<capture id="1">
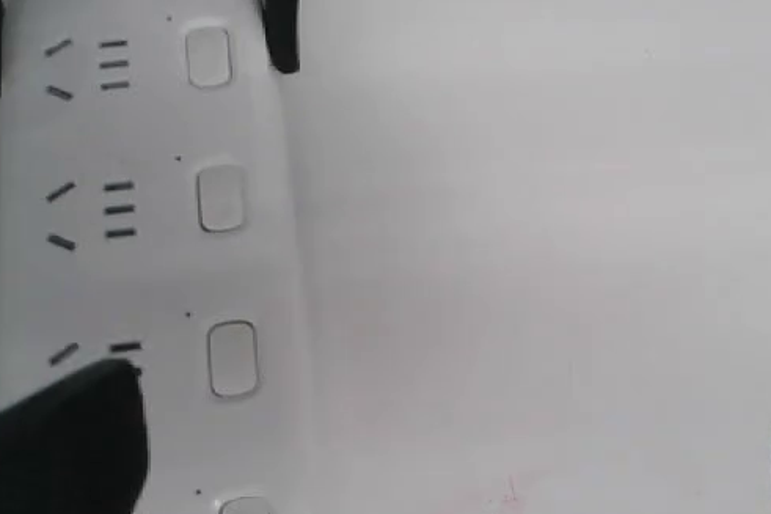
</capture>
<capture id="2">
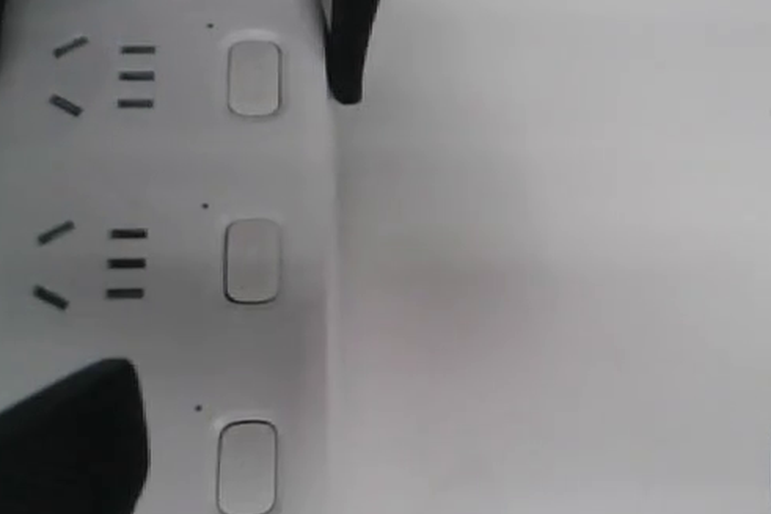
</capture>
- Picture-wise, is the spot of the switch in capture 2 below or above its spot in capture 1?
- above
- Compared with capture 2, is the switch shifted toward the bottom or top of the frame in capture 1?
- bottom
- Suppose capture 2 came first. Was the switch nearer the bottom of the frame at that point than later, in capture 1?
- no
